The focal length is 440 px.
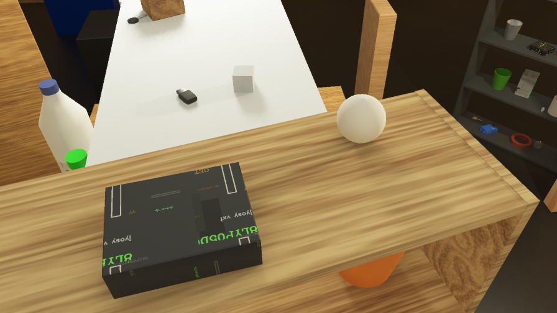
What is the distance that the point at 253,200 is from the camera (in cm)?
32.0

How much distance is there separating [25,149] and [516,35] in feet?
7.34

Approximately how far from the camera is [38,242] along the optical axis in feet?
0.97

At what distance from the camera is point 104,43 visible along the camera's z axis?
7.548 ft

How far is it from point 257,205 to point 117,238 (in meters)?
0.10

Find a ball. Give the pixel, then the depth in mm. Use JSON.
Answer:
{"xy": [361, 118], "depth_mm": 337}

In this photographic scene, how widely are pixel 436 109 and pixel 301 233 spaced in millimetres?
186

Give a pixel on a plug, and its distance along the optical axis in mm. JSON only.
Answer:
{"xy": [186, 95], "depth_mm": 593}

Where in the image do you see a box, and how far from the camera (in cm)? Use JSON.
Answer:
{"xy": [178, 230], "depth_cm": 26.8}

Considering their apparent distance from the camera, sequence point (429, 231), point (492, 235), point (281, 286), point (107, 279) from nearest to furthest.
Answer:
point (107, 279), point (281, 286), point (429, 231), point (492, 235)

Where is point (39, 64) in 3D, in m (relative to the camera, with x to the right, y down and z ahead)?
(-0.687, -0.265, 1.250)

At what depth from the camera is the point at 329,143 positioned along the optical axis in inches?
14.37

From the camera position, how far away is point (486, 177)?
0.33m

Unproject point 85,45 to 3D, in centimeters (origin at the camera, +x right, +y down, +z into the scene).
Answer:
(-101.9, -58.6, 229.7)

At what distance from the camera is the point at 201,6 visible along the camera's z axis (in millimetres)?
820

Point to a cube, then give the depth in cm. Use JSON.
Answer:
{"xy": [243, 79], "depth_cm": 59.5}

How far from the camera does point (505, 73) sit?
7.569ft

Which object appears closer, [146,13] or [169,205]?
[169,205]

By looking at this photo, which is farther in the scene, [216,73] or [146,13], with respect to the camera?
[146,13]

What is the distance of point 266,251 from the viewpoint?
28.7cm

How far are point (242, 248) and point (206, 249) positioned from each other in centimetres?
2.2
